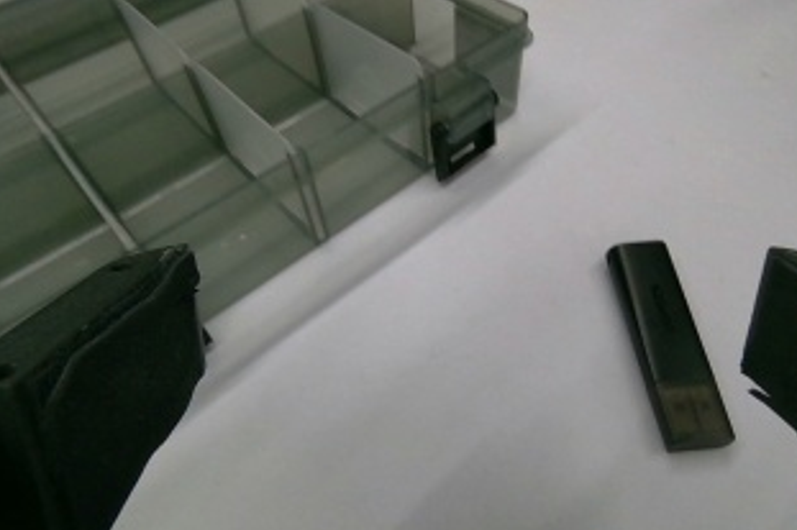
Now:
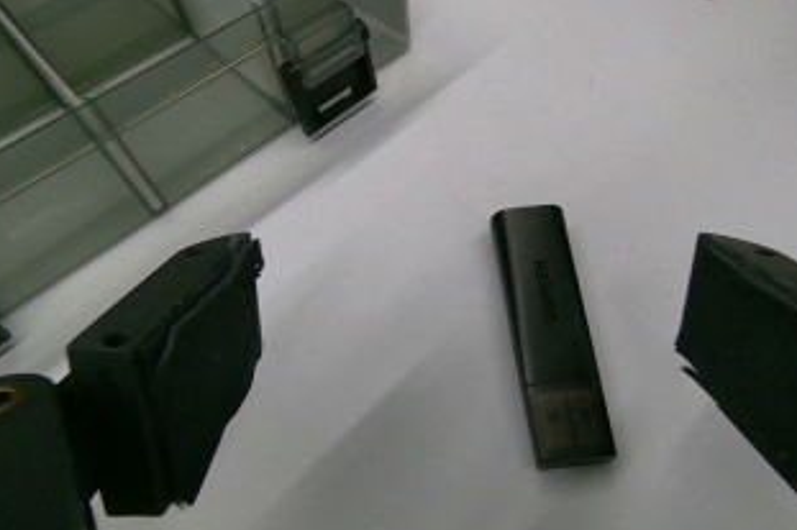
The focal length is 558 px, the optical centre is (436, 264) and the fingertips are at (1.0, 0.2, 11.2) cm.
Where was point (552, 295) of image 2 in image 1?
[667, 312]
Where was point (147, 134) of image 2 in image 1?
[326, 179]
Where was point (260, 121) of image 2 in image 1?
[397, 169]
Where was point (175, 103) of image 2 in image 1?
[353, 154]
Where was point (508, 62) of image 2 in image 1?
[601, 124]
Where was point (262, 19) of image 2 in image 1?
[424, 89]
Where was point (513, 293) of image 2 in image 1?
[634, 310]
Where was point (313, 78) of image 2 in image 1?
[455, 135]
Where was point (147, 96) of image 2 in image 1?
[338, 148]
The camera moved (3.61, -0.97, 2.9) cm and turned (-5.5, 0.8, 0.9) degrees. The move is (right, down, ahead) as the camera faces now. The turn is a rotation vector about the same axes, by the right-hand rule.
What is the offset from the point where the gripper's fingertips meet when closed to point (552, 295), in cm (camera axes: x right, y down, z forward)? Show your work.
In image 1: (667, 312)
Lens distortion: small
With the camera's turn undone = (667, 312) rotated by (5.5, -0.8, -0.9) degrees = (657, 255)
Parallax in x = 657 − 552 = 105 px
Pixels from centre = 657 − 436 = 221 px
Depth = (focal length × move right − pixels from centre × move ahead) / parallax = (558 × 3.61 − 221 × 2.9) / 105 = (2014.38 − 640.9) / 105 = 1373.48 / 105 = 13.1 cm
Right of the camera = (x − centre x) × depth / focal length = (552 − 436) × 13.1 / 558 = 2.7 cm
Down from the camera = (y − centre y) × depth / focal length = (295 − 264) × 13.1 / 558 = 0.7 cm
From the fingertips = (right, down, depth) − fingertips = (2.7, 0.7, 13.1) − (1.0, 0.2, 11.2) = (1.7, 0.5, 1.9) cm
Between the fingers? no
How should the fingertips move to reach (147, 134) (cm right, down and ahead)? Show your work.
In image 1: (326, 179)
Lens distortion: small
With the camera's turn undone = (326, 179) rotated by (5.5, -0.8, -0.9) degrees = (314, 125)
Parallax in x = 314 − 147 = 167 px
Pixels from centre = 314 − 436 = -122 px
Depth = (focal length × move right − pixels from centre × move ahead) / parallax = (558 × 3.61 − (-122) × 2.9) / 167 = (2014.38 − (-353.8)) / 167 = 2368.18 / 167 = 14.2 cm
Right of the camera = (x − centre x) × depth / focal length = (147 − 436) × 14.2 / 558 = -7.4 cm
Down from the camera = (y − centre y) × depth / focal length = (134 − 264) × 14.2 / 558 = -3.3 cm
From the fingertips = (right, down, depth) − fingertips = (-7.4, -3.3, 14.2) − (1.0, 0.2, 11.2) = (-8.4, -3.5, 3.0) cm
Between the fingers? no
